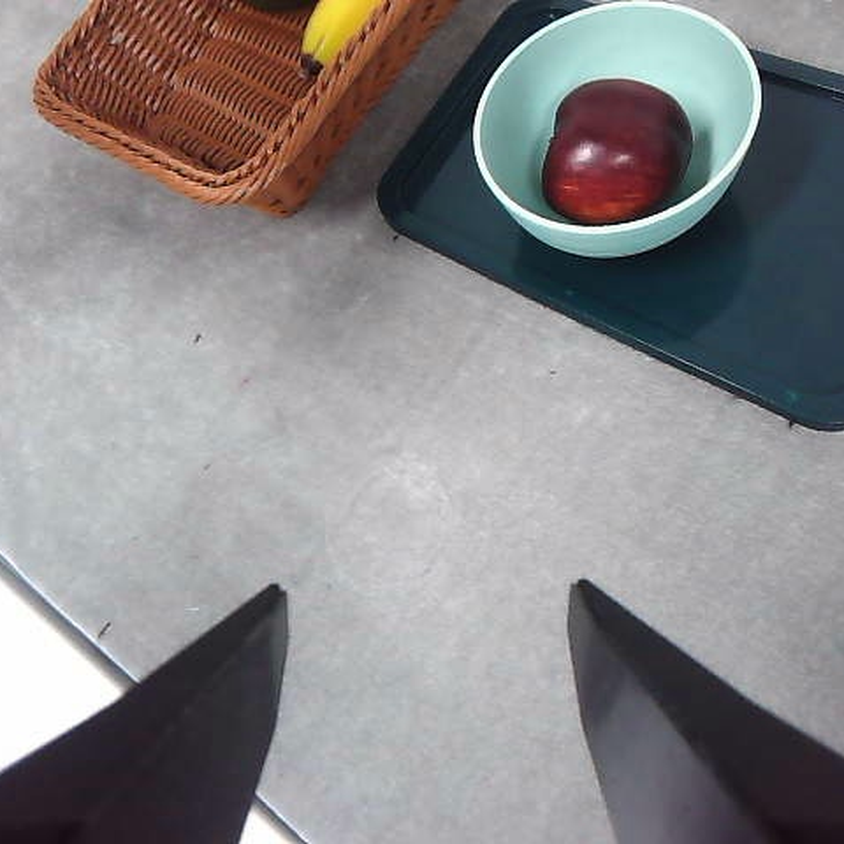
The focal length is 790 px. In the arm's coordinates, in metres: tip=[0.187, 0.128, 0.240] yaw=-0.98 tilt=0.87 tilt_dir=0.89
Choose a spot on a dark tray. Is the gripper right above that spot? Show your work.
Dark tray: at (834, 264)
Where the gripper would land: (600, 726)
Offset right in the image ≈ 0.118 m
Offset up in the image ≈ 0.186 m
Image right, in the arm's axes = (cos(yaw), sin(yaw)) = (cos(-0.98), sin(-0.98)) = (0.557, -0.830)
Image up, in the arm's axes = (-sin(yaw), cos(yaw)) = (0.830, 0.557)
Move = offset right × image right + offset up × image up = 0.118 × (0.557, -0.830) + 0.186 × (0.830, 0.557) = (0.220, 0.006) m
Goal = tip + move = (0.187, 0.128) + (0.220, 0.006) = (0.407, 0.134) m
Length of the move = √(0.220² + 0.006²) = 0.220 m
Lined up (within 0.02 m)? 0.220 ≥ 0.02, so no
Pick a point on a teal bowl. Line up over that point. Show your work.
Teal bowl: at (690, 69)
Where the gripper would land: (600, 726)
Offset right in the image ≈ 0.069 m
Offset up in the image ≈ 0.270 m
Image right, in the arm's axes = (cos(yaw), sin(yaw)) = (cos(-0.98), sin(-0.98)) = (0.557, -0.830)
Image up, in the arm's axes = (-sin(yaw), cos(yaw)) = (0.830, 0.557)
Move = offset right × image right + offset up × image up = 0.069 × (0.557, -0.830) + 0.270 × (0.830, 0.557) = (0.263, 0.093) m
Goal = tip + move = (0.187, 0.128) + (0.263, 0.093) = (0.450, 0.221) m
Length of the move = √(0.263² + 0.093²) = 0.279 m
Lined up before moving (within 0.02 m)? 0.279 ≥ 0.02, so no
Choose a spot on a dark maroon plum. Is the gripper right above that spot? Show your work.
Dark maroon plum: at (614, 148)
Where the gripper would land: (600, 726)
Offset right in the image ≈ 0.033 m
Offset up in the image ≈ 0.223 m
Image right, in the arm's axes = (cos(yaw), sin(yaw)) = (cos(-0.98), sin(-0.98)) = (0.557, -0.830)
Image up, in the arm's axes = (-sin(yaw), cos(yaw)) = (0.830, 0.557)
Move = offset right × image right + offset up × image up = 0.033 × (0.557, -0.830) + 0.223 × (0.830, 0.557) = (0.203, 0.097) m
Goal = tip + move = (0.187, 0.128) + (0.203, 0.097) = (0.390, 0.225) m
Length of the move = √(0.203² + 0.097²) = 0.225 m
Lined up (within 0.02 m)? 0.225 ≥ 0.02, so no
